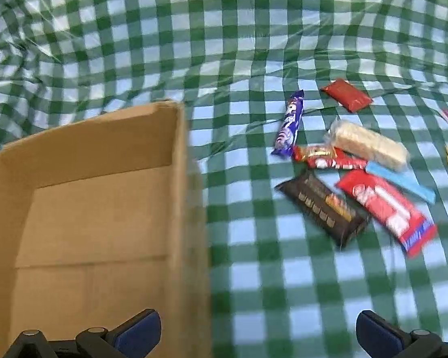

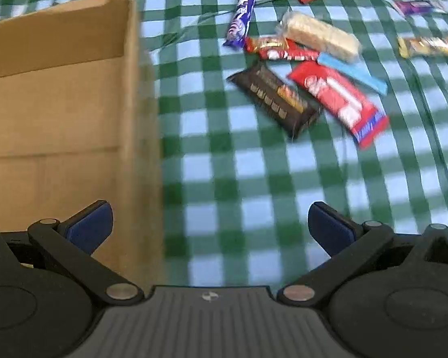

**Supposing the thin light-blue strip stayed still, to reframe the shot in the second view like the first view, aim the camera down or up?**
Up.

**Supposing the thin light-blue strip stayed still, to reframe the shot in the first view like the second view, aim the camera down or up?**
Down.

